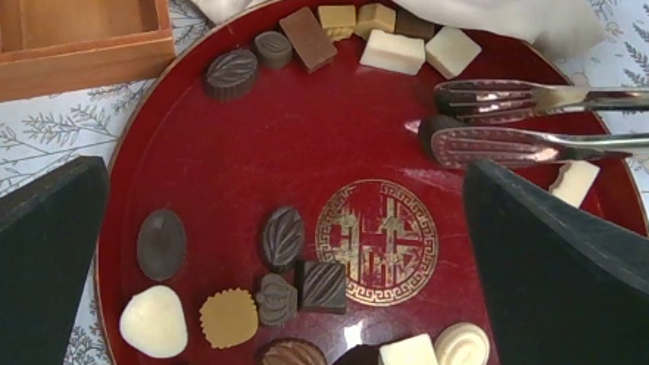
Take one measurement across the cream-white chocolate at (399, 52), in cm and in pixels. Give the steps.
Physical span ~ 3.6 cm
Opposite edges: (367, 46), (424, 58)
Span in the image = sqrt((424 - 367)**2 + (58 - 46)**2) = 58 px
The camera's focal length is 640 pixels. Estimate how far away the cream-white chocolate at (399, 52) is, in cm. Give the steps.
Distance from the camera = focal length * physical span / span in the image = 640 * 3.6 / 58 = 39.7 cm
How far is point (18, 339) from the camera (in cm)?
10.2
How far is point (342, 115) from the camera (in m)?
0.378
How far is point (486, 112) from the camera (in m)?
0.366
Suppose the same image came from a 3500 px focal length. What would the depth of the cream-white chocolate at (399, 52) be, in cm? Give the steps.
Distance from the camera = focal length * physical span / span in the image = 3500 * 3.6 / 58 = 217.2 cm
